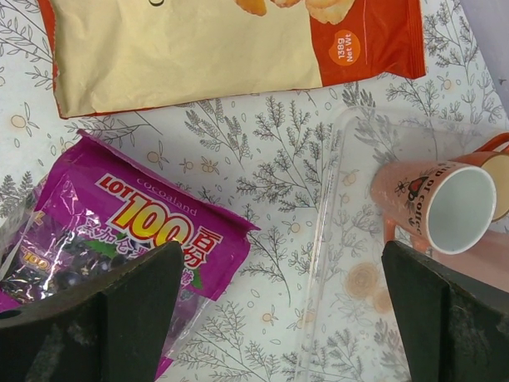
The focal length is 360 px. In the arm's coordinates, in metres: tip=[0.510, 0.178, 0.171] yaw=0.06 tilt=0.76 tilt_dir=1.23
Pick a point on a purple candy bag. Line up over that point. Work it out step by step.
Purple candy bag: at (103, 211)
Going straight down, the gripper lands at: (217, 191)
Offset right in the image ≈ -0.077 m
Offset up in the image ≈ 0.005 m (measured parallel to the ground, though from here the point appears below the landing spot)
Image right, in the arm's axes = (cos(yaw), sin(yaw)) = (cos(0.06), sin(0.06)) = (0.998, 0.060)
Image up, in the arm's axes = (-sin(yaw), cos(yaw)) = (-0.060, 0.998)
Move = offset right · image right + offset up · image up = -0.077 · (0.998, 0.060) + 0.005 · (-0.060, 0.998) = (-0.077, 0.000) m
New position = tip + move = (0.510, 0.178) + (-0.077, 0.000) = (0.433, 0.178) m
Length of the move = √((-0.077)² + 0.000²) = 0.077 m
Lined up before the move (within 0.02 m)? 0.077 ≥ 0.02, so no
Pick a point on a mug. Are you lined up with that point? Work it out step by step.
Mug: at (450, 198)
Going straight down, the gripper lands at: (217, 191)
Offset right in the image ≈ 0.182 m
Offset up in the image ≈ -0.007 m
Image right, in the arm's axes = (cos(yaw), sin(yaw)) = (cos(0.06), sin(0.06)) = (0.998, 0.060)
Image up, in the arm's axes = (-sin(yaw), cos(yaw)) = (-0.060, 0.998)
Move = offset right · image right + offset up · image up = 0.182 · (0.998, 0.060) + (-0.007) · (-0.060, 0.998) = (0.182, 0.004) m
New position = tip + move = (0.510, 0.178) + (0.182, 0.004) = (0.692, 0.182) m
Length of the move = √(0.182² + 0.004²) = 0.182 m
Lined up (within 0.02 m)? 0.182 ≥ 0.02, so no
